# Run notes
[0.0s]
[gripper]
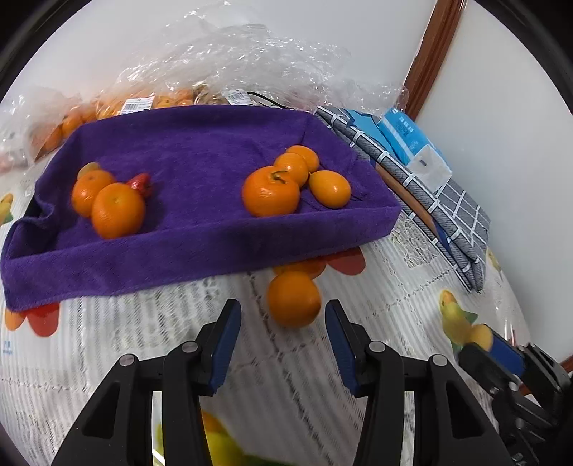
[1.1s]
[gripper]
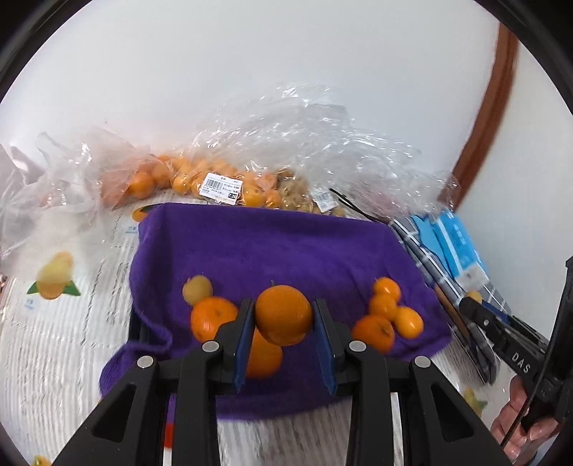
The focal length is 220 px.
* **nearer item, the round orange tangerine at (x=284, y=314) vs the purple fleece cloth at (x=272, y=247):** The round orange tangerine
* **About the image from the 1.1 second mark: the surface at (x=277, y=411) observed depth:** 12.2 centimetres
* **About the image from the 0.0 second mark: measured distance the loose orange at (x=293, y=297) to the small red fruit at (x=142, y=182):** 13.9 centimetres
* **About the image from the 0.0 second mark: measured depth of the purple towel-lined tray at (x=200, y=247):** 11.4 centimetres
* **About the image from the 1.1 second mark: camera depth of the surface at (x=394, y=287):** 23.2 centimetres
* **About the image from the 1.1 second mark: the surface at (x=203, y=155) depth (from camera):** 29.9 centimetres
